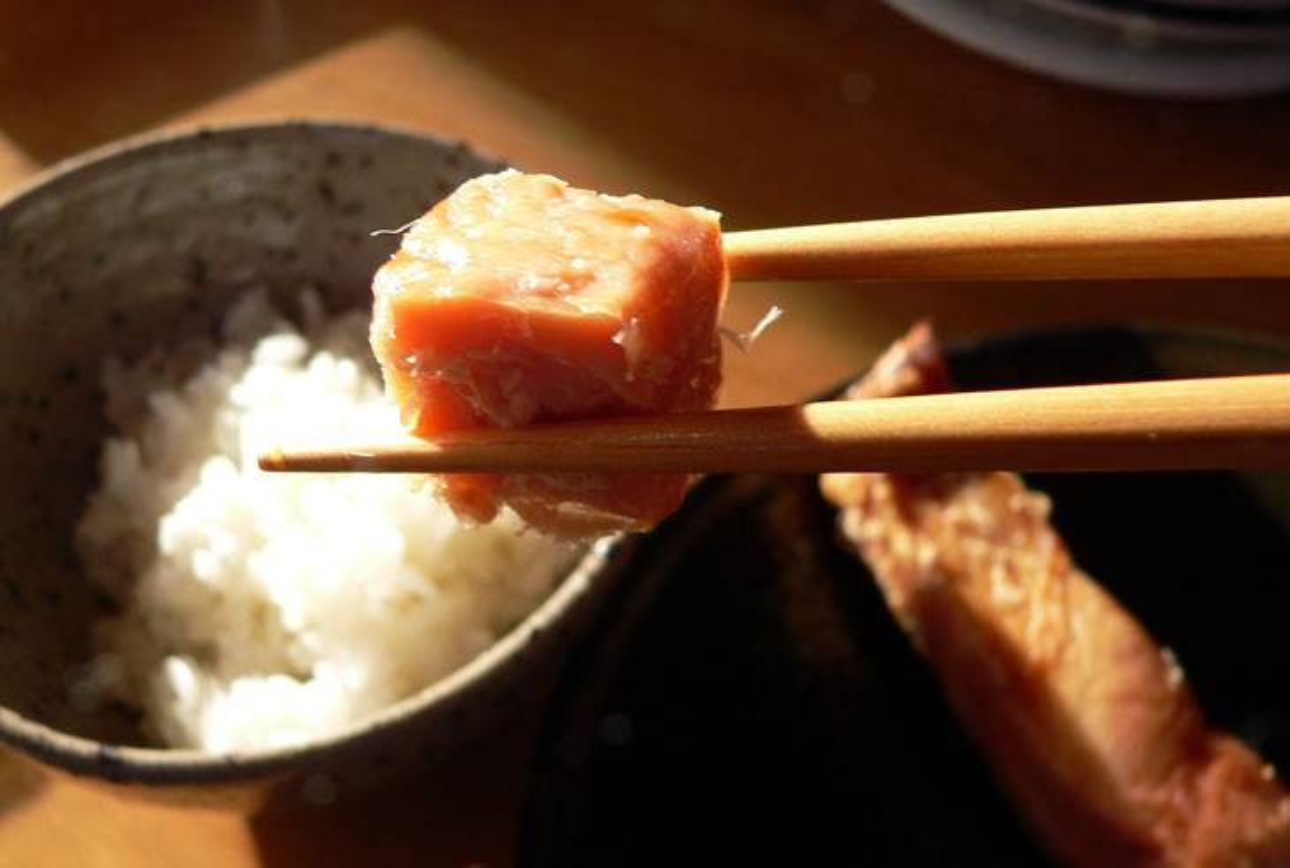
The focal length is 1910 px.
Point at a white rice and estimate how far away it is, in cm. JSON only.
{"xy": [280, 545], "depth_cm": 30.4}
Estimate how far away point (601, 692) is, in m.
0.295
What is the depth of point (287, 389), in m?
0.321
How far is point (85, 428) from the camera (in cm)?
33.1
